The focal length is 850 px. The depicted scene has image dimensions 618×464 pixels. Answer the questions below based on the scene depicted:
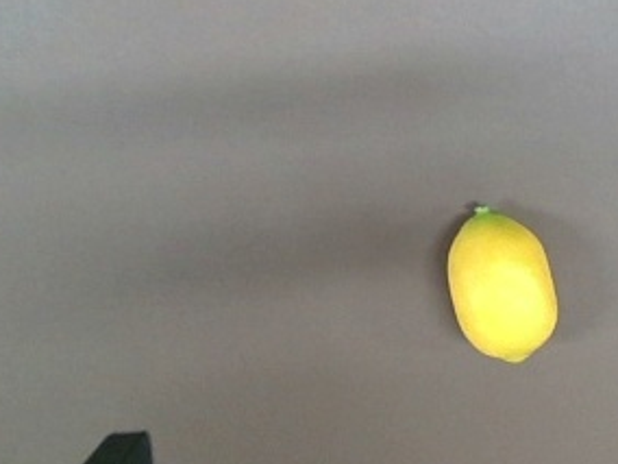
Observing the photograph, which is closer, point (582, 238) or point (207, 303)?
point (582, 238)

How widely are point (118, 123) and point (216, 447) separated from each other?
224 mm

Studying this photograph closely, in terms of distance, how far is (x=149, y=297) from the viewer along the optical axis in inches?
22.84

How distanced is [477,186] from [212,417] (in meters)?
0.236

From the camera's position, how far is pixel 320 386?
570mm

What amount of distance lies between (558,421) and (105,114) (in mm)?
348

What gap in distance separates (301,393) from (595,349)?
0.631 ft

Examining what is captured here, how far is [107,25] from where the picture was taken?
53.8 cm

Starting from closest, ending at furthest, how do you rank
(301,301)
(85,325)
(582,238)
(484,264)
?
(484,264)
(582,238)
(301,301)
(85,325)

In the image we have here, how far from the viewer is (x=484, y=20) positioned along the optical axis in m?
0.484

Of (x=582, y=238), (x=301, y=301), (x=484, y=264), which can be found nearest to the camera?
(x=484, y=264)

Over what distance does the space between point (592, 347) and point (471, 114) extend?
0.549 ft

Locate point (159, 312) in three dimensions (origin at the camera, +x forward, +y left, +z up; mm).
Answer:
(581, 94, -50)

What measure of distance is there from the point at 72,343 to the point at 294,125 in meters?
0.212

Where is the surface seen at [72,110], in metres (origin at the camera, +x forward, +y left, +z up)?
(0.558, 0.146, 0.078)

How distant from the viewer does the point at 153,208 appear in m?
0.563

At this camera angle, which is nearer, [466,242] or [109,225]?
[466,242]

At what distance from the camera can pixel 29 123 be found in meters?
0.567

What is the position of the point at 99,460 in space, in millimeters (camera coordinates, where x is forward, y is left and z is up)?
(148, 33, -36)

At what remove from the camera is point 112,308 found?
588mm

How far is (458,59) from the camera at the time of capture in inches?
19.43

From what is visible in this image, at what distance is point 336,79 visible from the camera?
1.686 feet

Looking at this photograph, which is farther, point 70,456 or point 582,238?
point 70,456
